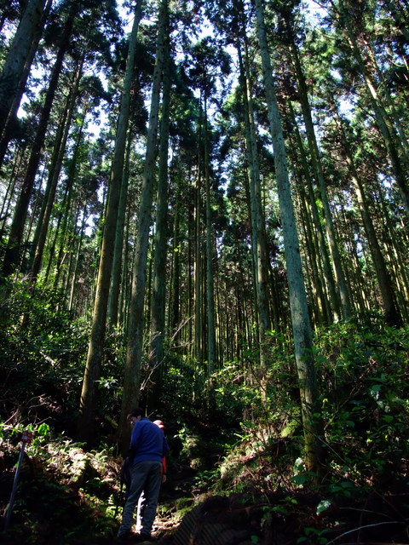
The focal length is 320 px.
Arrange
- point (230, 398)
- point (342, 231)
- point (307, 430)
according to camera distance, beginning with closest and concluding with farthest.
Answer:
point (307, 430)
point (230, 398)
point (342, 231)

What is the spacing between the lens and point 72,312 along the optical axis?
1128 centimetres

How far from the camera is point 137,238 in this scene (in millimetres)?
7430

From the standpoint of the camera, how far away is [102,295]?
7.13m

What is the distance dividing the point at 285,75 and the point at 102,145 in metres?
11.8

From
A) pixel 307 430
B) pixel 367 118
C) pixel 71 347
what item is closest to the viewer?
pixel 307 430

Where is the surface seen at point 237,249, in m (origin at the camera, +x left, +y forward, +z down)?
(-2.35, 23.11, -1.68)

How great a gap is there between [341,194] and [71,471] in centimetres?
2506

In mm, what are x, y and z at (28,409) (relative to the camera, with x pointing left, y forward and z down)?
(3434, 6285, 2669)

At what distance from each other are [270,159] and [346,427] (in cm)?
1619

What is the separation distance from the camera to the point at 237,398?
30.0 ft

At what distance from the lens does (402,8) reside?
11883 mm

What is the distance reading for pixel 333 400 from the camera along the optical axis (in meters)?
4.94

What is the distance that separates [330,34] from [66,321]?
15.9 meters

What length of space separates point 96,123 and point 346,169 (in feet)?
50.7

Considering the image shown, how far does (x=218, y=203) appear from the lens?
20.8 metres

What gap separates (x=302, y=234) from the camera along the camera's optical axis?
26.1 meters

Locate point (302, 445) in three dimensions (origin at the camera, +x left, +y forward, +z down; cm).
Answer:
(-139, 459, 247)

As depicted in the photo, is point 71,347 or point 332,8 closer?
point 71,347

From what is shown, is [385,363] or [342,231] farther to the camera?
[342,231]

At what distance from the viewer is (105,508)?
15.7 feet

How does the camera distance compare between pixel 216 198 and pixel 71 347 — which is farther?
pixel 216 198

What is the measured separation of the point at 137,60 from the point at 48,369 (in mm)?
11964
